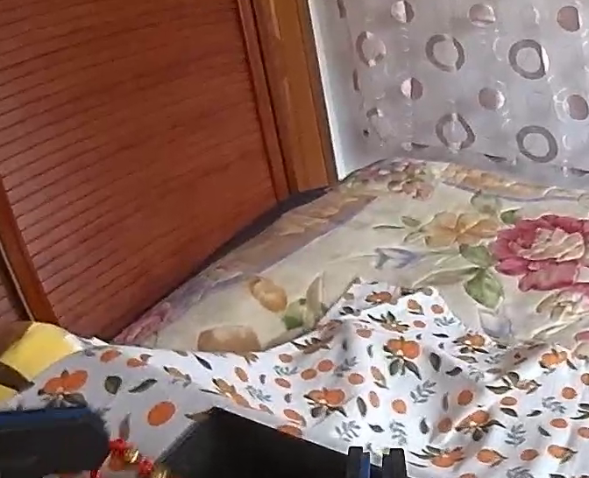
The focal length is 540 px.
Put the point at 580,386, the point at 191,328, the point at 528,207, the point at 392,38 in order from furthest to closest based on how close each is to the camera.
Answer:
the point at 392,38 → the point at 528,207 → the point at 191,328 → the point at 580,386

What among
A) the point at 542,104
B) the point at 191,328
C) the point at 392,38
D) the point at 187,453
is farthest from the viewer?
the point at 392,38

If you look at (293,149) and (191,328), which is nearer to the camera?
(191,328)

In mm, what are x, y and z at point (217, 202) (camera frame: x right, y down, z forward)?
(-173, -84, 1216)

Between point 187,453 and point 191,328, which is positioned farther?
point 191,328

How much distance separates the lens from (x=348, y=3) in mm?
2061

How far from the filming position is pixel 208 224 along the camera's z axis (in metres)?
1.20

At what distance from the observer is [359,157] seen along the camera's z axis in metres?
2.33

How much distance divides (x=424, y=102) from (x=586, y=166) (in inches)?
26.49

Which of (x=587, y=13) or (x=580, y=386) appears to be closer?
(x=580, y=386)

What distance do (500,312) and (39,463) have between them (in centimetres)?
78.4

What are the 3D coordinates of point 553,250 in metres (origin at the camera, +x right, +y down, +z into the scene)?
(0.482, 0.011, 0.933)

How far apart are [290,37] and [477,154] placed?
873 mm

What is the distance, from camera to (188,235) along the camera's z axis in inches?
45.65

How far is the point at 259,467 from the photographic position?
219 millimetres

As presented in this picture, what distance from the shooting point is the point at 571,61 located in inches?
63.98

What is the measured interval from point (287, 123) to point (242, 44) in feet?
0.80

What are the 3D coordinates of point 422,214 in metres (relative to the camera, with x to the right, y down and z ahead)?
(0.276, -0.058, 1.159)

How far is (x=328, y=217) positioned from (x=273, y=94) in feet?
1.20

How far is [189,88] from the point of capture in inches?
44.40

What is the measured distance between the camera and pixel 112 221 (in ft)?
3.31

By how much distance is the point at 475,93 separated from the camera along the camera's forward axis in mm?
1901

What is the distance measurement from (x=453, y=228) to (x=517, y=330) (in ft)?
1.26
